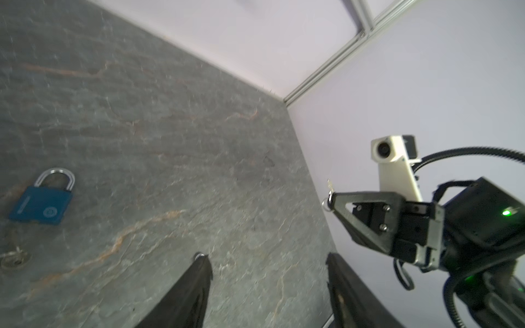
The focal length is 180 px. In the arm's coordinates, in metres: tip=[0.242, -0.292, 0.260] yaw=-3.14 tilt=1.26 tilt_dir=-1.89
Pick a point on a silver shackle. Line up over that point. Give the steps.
Silver shackle: pixel (57, 170)
Going straight down, the gripper lands at: (128, 298)
Offset right in the picture ≈ -0.129 m
Offset up in the picture ≈ 0.120 m
Picture right, in the arm's axes = (cos(yaw), sin(yaw)) = (cos(-3.14), sin(-3.14)) = (-1.000, -0.002)
Picture up, in the arm's axes = (-sin(yaw), cos(yaw)) = (0.002, -1.000)
Move = offset right · picture right + offset up · picture up = -0.129 · (-1.000, -0.002) + 0.120 · (0.002, -1.000) = (0.129, -0.120) m
Goal = tip + move = (0.242, -0.292) + (0.129, -0.120) = (0.371, -0.412) m
Length of the move = √(0.129² + (-0.120)²) = 0.176 m
Lined up before moving (within 0.02 m)? 0.176 ≥ 0.02, so no
